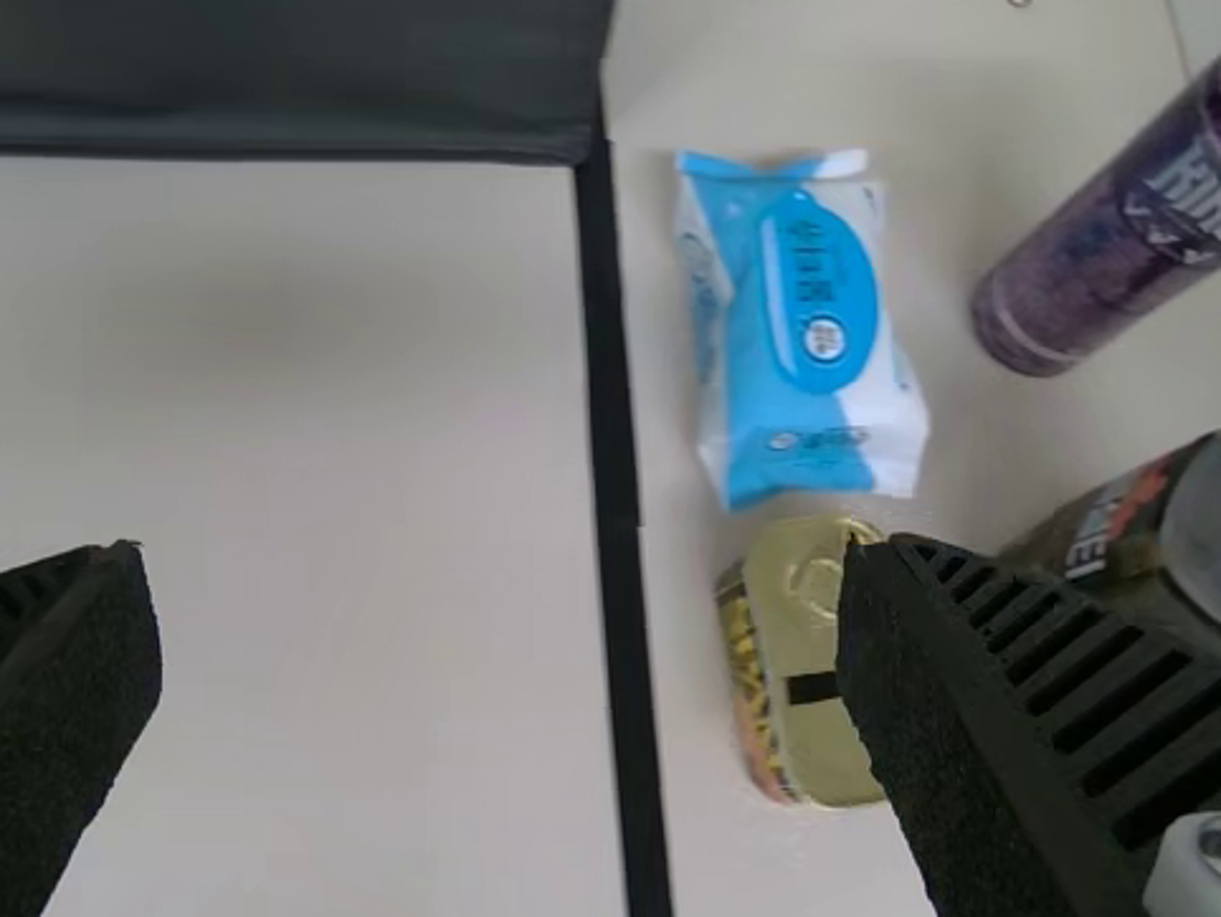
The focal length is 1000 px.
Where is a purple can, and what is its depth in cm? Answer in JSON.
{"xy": [1138, 229], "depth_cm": 34.6}
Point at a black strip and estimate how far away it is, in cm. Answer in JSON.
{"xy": [619, 632], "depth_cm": 38.9}
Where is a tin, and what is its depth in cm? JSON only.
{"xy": [809, 659], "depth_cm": 34.4}
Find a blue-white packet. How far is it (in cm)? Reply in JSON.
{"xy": [801, 328], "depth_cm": 37.0}
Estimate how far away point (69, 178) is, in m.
0.411
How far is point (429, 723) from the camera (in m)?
0.370
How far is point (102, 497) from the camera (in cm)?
37.7
